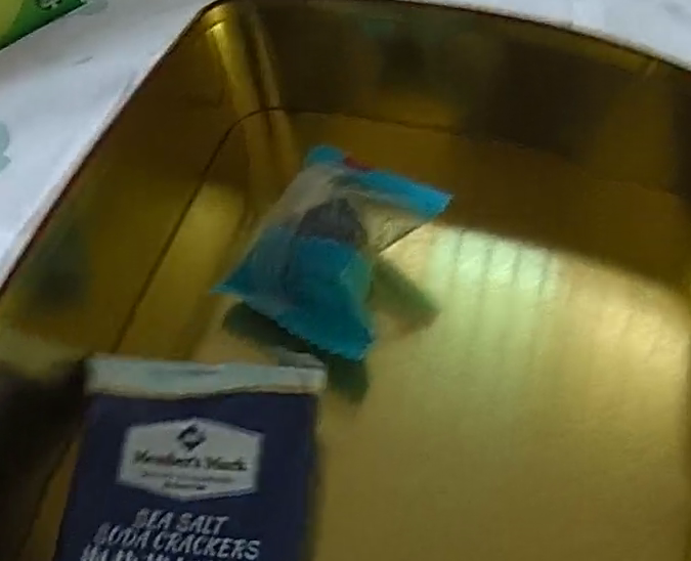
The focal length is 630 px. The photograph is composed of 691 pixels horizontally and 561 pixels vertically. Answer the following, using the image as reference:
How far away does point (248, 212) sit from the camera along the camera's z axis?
191 millimetres

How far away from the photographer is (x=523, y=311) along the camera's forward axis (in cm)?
16.7

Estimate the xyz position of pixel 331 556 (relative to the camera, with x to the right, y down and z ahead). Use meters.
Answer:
(-0.001, 0.059, 0.128)

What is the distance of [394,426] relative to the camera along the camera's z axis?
147 mm

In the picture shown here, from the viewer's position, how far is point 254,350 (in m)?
0.160

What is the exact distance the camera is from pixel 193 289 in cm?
17.3

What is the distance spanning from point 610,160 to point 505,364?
0.283 ft

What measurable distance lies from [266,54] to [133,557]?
6.11 inches

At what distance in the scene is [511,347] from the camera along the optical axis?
160mm

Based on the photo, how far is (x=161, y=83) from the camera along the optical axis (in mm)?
159

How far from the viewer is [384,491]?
137 mm

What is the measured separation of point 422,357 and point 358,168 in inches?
2.05

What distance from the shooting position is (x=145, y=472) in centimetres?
11.3

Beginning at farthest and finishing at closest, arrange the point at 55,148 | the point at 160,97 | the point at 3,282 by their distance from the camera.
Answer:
the point at 55,148
the point at 160,97
the point at 3,282

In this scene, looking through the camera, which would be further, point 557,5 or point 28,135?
point 557,5

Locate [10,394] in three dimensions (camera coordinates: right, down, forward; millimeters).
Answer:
(-70, 22, 117)

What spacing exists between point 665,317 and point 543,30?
84mm

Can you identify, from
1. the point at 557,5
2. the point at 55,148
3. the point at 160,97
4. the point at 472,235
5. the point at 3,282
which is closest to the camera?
the point at 3,282

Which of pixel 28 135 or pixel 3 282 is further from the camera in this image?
pixel 28 135

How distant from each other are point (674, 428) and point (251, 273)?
116mm

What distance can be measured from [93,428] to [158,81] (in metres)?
0.093

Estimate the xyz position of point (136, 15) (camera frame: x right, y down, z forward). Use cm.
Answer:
(-9.1, -13.7, 28.5)

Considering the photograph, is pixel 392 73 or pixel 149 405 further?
pixel 392 73
